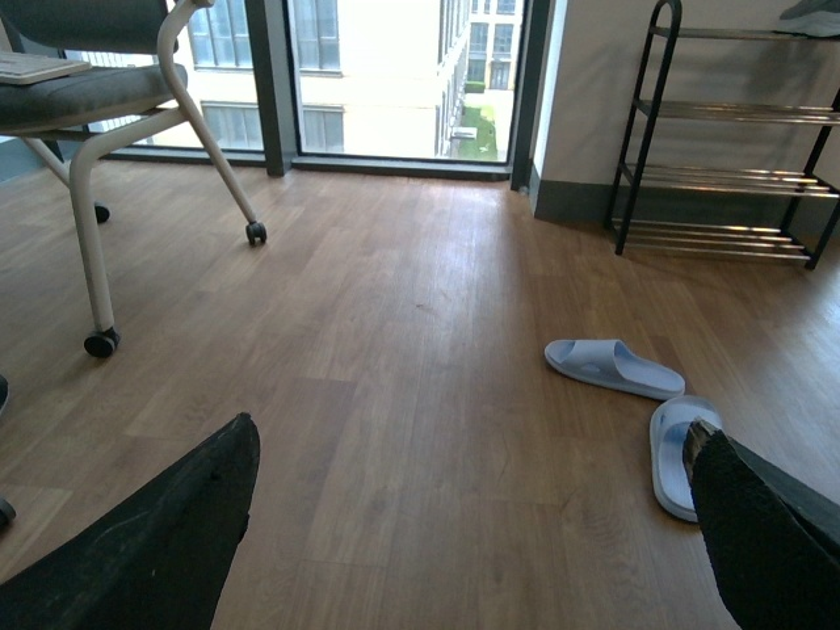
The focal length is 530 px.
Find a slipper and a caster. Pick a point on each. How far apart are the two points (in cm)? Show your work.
Slipper: pixel (596, 361), depth ≈ 87.7 cm
Caster: pixel (100, 344), depth ≈ 91.1 cm
Gap across the image ≈ 85.7 cm
Depth gap = 91.1 − 87.7 = 3.4 cm
Total distance = √(gap across the image² + depth gap²) = √(85.7² + 3.4²) = 85.8 cm
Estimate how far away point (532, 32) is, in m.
1.463
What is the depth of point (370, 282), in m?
1.155
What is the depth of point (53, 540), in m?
0.621
